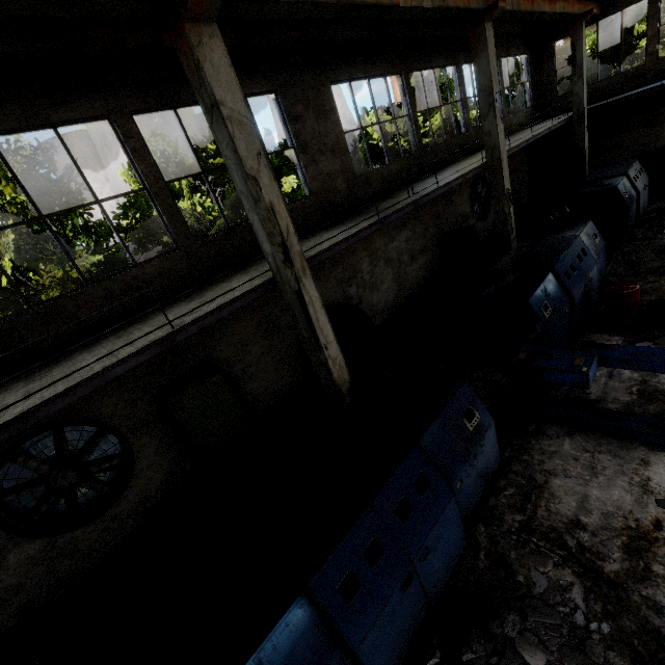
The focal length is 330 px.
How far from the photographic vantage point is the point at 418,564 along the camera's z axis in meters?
3.99

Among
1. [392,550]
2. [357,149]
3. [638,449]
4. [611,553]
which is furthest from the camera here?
[357,149]

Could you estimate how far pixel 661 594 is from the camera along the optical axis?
12.3 feet

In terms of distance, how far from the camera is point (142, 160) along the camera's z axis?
6629 millimetres

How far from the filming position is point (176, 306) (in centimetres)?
664

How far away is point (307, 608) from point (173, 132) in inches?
3258

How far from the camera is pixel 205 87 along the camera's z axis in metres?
4.59

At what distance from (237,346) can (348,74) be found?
8.70 meters

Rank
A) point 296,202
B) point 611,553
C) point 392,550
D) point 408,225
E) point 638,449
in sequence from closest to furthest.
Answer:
point 392,550
point 611,553
point 638,449
point 296,202
point 408,225

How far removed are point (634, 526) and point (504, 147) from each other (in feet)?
34.7

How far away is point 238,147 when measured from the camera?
4.83 meters

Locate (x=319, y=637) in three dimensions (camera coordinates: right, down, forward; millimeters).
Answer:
(-129, 3035, 3309)

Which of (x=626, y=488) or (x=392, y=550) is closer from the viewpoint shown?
(x=392, y=550)

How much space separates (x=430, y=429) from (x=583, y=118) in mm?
19501

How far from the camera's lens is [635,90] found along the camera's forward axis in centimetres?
1602

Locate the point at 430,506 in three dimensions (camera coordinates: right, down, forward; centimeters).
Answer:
(125, 222, 423)

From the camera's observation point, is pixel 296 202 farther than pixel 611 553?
Yes

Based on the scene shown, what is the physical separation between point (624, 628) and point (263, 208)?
6.89 m

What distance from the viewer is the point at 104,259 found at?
12625mm

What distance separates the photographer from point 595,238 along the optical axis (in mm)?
9328

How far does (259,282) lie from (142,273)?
2.73 meters

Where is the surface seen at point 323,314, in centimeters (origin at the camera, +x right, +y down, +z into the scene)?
(-16, -34, 619)

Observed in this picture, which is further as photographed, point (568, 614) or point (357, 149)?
point (357, 149)
